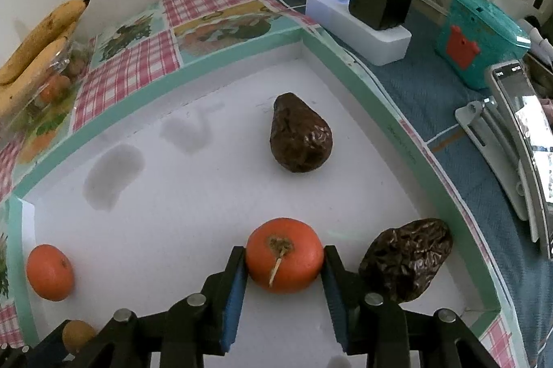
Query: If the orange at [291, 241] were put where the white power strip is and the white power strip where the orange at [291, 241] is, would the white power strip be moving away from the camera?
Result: No.
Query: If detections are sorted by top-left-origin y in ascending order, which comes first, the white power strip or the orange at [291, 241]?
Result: The white power strip.
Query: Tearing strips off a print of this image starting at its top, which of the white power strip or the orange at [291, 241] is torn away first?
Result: The white power strip.
